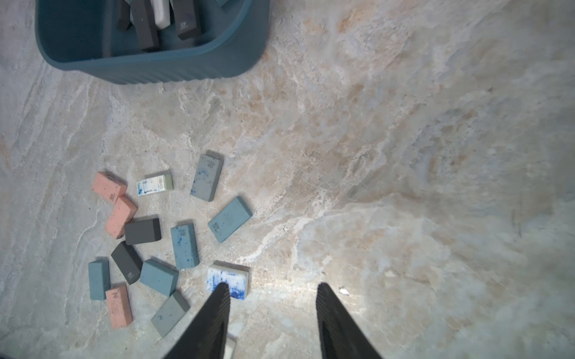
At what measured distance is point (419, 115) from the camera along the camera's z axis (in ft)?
0.570

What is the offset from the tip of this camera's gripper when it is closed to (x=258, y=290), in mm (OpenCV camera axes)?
(-18, 57, 115)

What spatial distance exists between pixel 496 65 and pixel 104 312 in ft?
1.586

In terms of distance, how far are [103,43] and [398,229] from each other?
39.5 centimetres

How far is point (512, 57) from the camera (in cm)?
15.8

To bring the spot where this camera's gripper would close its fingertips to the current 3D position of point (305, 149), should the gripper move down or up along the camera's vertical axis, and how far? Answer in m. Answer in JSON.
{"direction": "up", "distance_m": 0.079}

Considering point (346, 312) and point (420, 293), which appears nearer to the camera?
point (346, 312)

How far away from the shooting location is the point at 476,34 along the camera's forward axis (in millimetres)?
164

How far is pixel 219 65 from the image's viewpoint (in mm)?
182

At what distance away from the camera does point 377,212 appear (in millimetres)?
182

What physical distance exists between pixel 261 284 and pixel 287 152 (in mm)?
130

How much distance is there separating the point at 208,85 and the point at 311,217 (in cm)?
17.7

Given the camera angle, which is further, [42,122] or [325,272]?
[42,122]

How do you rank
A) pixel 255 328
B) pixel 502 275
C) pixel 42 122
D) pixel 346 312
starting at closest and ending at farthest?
pixel 346 312
pixel 502 275
pixel 255 328
pixel 42 122

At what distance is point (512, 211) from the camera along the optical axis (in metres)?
0.156

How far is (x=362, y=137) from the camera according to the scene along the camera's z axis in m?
0.185

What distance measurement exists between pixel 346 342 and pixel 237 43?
0.611 feet

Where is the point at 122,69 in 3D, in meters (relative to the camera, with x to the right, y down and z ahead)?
(-0.146, -0.099, 0.194)

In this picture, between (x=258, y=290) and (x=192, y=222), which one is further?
(x=192, y=222)

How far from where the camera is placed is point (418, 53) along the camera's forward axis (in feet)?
0.572

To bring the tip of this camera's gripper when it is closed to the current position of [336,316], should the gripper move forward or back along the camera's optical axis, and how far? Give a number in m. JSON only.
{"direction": "back", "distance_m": 0.024}

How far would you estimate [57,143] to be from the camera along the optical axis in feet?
0.962

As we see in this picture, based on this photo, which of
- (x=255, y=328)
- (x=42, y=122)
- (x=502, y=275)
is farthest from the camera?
(x=42, y=122)

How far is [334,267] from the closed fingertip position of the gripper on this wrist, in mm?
114

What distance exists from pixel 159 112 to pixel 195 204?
114 mm

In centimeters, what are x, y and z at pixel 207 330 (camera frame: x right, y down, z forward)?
(-2.2, 4.7, 6.7)

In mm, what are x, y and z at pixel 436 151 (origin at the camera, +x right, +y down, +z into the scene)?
(137, -22, 170)
